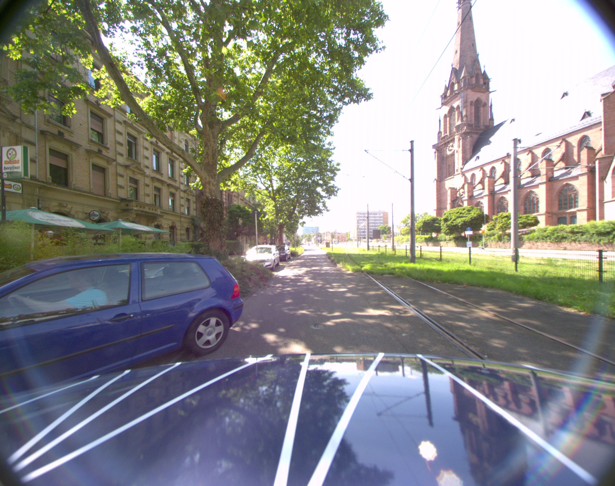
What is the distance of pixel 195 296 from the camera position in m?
3.03

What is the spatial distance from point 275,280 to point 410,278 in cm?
584

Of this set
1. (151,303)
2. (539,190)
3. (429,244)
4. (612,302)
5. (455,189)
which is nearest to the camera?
(151,303)

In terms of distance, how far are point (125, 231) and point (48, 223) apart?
6.47 metres

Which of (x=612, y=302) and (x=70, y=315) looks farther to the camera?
(x=612, y=302)

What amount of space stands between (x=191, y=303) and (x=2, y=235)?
8789 mm

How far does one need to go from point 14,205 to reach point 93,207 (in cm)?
434

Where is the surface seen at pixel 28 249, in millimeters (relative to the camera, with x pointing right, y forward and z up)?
(-9652, 7447, -123)

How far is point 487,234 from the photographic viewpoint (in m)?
36.7

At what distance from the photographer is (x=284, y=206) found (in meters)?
22.0

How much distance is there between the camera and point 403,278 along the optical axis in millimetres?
9393

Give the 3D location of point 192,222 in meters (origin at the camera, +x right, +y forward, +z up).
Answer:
(-15.13, 28.09, 2.98)

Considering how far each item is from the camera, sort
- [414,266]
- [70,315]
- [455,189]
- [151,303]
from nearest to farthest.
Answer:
[70,315] < [151,303] < [414,266] < [455,189]

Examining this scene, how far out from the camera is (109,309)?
239cm

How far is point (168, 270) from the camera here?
2.94m

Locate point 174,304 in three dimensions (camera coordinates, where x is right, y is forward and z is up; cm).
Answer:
(-189, 306, -84)

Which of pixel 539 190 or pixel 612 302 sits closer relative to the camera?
pixel 612 302

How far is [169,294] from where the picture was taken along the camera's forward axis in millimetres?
3102

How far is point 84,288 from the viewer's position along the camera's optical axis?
7.50 ft

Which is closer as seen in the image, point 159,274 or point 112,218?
point 159,274

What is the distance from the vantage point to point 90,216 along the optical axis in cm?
1471

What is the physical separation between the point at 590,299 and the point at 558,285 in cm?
230

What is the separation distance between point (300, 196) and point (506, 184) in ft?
174
